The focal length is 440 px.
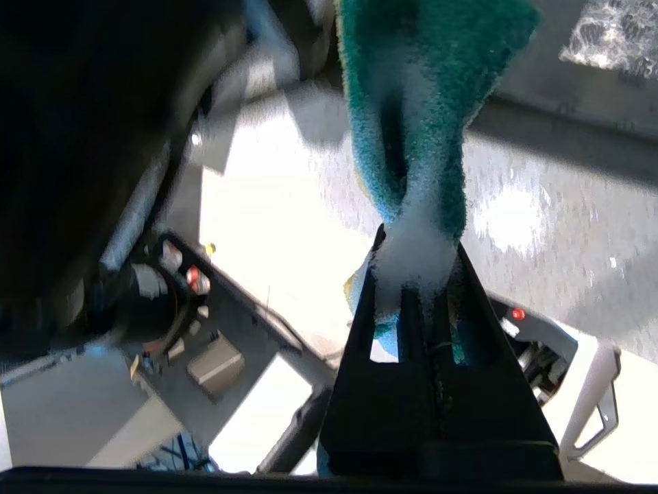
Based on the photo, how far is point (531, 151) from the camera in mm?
259

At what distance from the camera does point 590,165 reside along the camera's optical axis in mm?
244

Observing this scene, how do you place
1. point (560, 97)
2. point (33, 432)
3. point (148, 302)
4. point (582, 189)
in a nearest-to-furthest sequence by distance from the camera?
1. point (582, 189)
2. point (560, 97)
3. point (148, 302)
4. point (33, 432)

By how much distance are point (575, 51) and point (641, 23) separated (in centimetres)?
5.5

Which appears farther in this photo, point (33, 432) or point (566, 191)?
point (33, 432)

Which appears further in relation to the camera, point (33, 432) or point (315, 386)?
point (33, 432)

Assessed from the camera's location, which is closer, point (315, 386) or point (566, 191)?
point (566, 191)

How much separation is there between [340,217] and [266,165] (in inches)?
3.38

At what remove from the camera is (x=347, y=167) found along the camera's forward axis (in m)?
0.343

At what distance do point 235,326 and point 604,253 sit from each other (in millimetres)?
367

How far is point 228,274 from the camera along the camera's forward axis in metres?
0.519

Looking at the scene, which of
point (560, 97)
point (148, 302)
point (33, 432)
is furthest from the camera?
point (33, 432)

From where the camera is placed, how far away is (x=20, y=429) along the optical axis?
1.180m

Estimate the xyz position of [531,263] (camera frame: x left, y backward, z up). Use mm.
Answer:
(-132, -276, -10)

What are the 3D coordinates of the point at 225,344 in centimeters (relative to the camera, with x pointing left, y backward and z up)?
(11.0, -49.4, -10.5)

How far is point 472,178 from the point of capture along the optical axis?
285 mm

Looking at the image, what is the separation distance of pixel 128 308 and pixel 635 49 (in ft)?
1.750

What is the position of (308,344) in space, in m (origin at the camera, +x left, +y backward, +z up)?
(0.020, -0.467, -0.101)

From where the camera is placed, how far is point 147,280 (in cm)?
49.2

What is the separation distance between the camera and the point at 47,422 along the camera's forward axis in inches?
48.15

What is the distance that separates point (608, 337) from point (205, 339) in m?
0.398

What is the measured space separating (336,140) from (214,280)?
243 mm

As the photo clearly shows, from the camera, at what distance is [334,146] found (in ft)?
1.131
